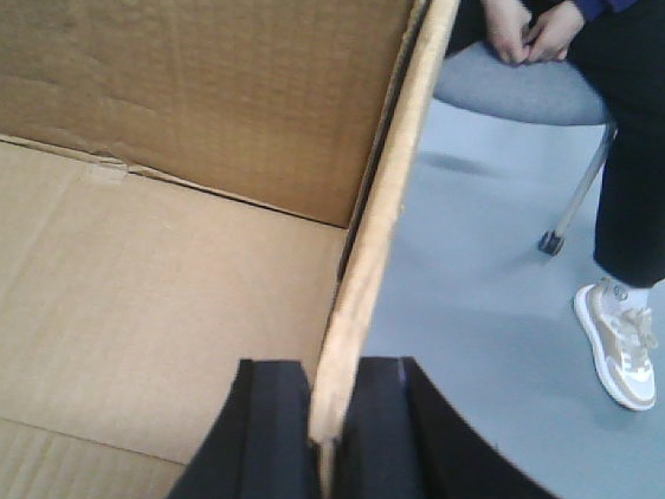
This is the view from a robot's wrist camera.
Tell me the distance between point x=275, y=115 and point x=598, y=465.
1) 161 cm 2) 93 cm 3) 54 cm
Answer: 2) 93 cm
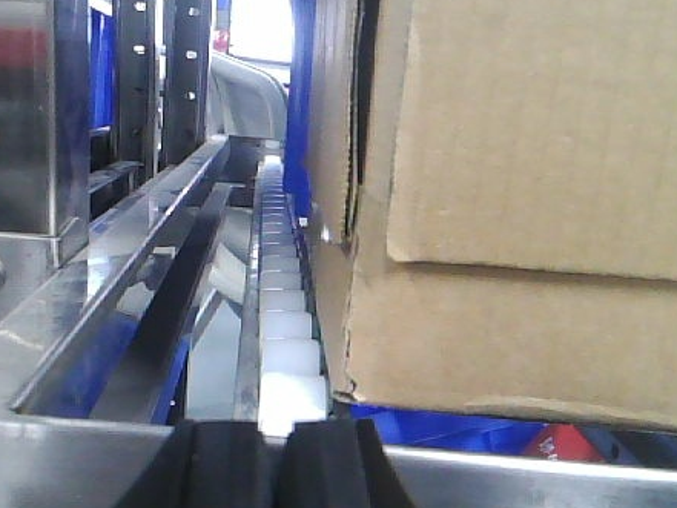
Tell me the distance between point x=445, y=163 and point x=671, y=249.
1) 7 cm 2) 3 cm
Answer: 1) 7 cm
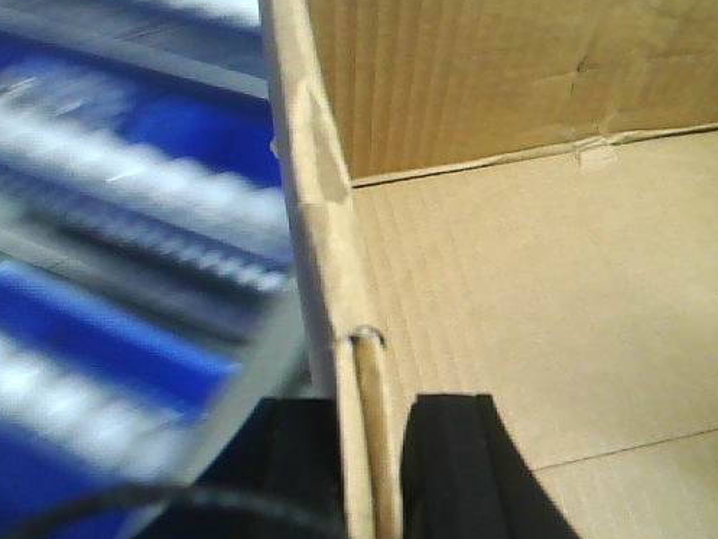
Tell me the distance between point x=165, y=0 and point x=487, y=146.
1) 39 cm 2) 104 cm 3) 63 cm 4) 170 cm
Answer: 1) 39 cm
